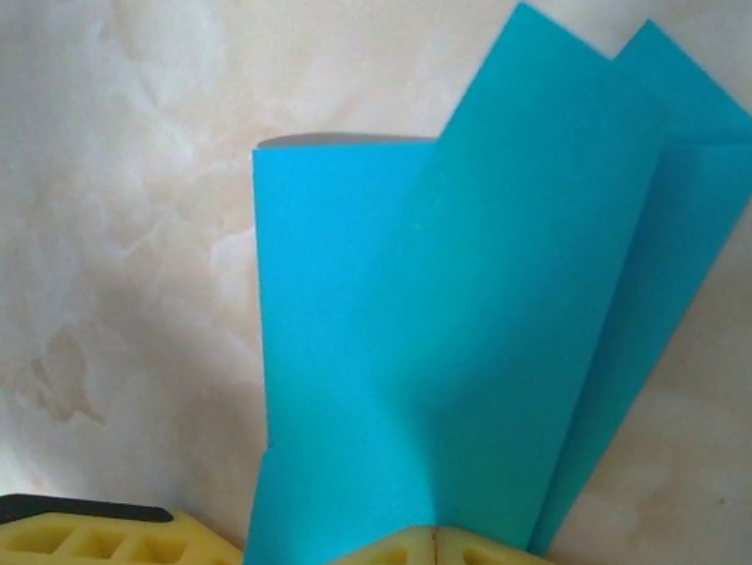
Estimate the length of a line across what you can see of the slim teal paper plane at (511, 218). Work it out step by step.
Real span ≈ 7.0 cm
Opposite edges: (501, 542), (518, 7)
Span in pixels = √((518 - 501)² + (542 - 7)²) = 535 px
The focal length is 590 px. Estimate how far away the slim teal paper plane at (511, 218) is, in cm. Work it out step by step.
Distance = focal length · real span / span in pixels = 590 · 7.0 / 535 = 7.7 cm
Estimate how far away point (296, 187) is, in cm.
9.5
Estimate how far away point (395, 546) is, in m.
0.083
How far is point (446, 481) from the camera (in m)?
0.087
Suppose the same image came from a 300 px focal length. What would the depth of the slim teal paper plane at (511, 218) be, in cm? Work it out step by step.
Distance = focal length · real span / span in pixels = 300 · 7.0 / 535 = 3.9 cm
